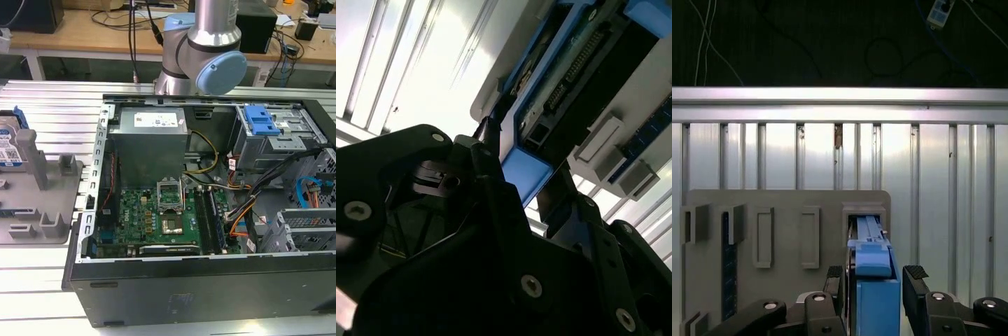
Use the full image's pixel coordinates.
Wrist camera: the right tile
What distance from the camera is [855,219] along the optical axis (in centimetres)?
24.6

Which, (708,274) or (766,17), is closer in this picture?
(708,274)

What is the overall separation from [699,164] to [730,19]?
109.0cm

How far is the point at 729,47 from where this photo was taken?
1.156 meters

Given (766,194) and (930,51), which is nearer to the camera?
(766,194)

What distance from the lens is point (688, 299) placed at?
290 mm

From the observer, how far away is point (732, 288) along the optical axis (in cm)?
27.8

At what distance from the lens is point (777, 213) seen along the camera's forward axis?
0.284m

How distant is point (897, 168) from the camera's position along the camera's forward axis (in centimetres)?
28.8

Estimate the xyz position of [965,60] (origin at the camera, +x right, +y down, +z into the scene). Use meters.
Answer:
(0.508, -0.438, 1.093)

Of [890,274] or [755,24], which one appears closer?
[890,274]

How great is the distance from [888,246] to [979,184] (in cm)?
18.1

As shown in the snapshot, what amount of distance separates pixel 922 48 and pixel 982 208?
0.991 meters

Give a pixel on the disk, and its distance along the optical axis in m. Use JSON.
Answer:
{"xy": [875, 297], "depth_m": 0.128}

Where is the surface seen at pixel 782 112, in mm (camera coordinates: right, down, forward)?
(-60, -58, 295)

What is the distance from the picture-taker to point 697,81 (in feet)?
3.819

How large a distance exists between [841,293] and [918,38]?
46.45 inches

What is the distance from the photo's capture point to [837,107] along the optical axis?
0.292m

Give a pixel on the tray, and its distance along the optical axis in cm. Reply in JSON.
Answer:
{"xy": [788, 210], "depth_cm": 28.4}
